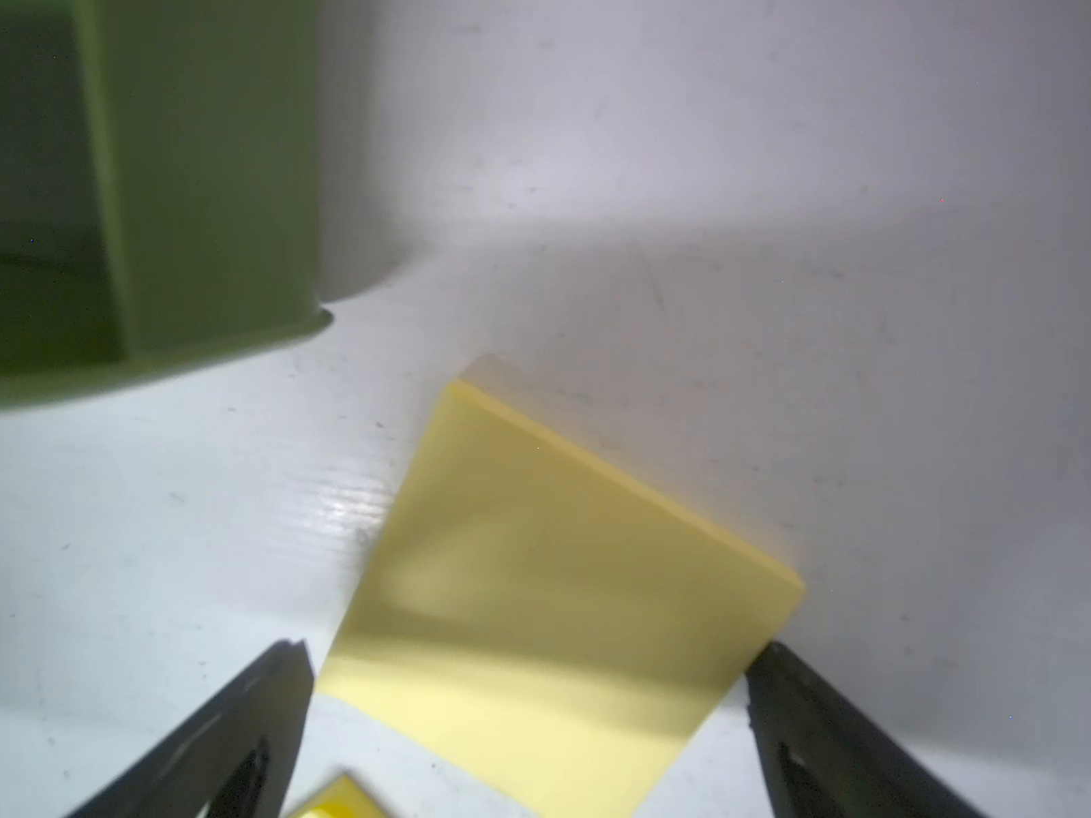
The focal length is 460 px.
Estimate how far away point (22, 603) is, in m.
0.125
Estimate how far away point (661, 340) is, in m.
0.082
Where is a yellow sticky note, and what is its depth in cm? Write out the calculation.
Pixel: (559, 620)
Opposite edges: (383, 531), (706, 715)
Size in pixels = sqrt((706 - 383)^2 + (715 - 531)^2) = 372 px
Real size ≈ 7.6 cm
Depth = focal length * real size / size in pixels = 460 * 7.6 / 372 = 9.4 cm
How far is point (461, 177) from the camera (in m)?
0.080
